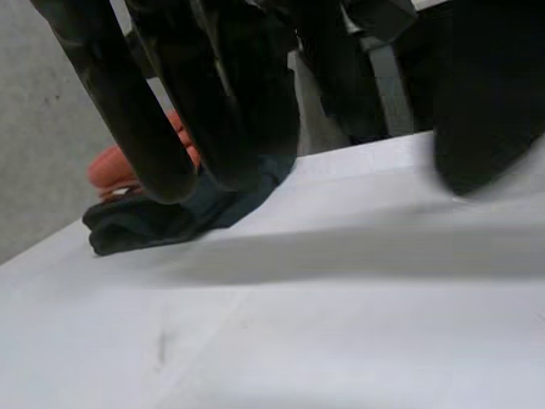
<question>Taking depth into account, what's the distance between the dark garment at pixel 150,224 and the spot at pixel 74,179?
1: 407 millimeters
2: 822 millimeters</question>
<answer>1</answer>
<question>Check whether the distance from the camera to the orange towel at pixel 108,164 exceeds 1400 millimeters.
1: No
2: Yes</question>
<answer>1</answer>
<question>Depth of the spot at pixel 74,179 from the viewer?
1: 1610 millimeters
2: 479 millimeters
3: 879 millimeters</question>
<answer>3</answer>
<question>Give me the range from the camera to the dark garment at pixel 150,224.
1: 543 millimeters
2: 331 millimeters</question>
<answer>1</answer>
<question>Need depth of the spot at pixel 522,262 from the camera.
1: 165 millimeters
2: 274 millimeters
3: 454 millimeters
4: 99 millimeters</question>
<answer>2</answer>
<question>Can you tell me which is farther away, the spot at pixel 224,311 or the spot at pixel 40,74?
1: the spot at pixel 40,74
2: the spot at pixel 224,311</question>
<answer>1</answer>
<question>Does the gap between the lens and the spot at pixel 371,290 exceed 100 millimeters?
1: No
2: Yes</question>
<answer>2</answer>
